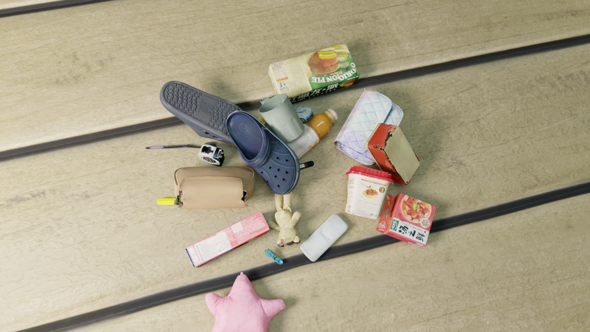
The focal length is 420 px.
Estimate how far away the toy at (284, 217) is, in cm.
110.0
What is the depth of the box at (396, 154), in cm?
110.9
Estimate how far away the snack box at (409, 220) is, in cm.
112.9
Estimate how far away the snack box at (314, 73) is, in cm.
121.2
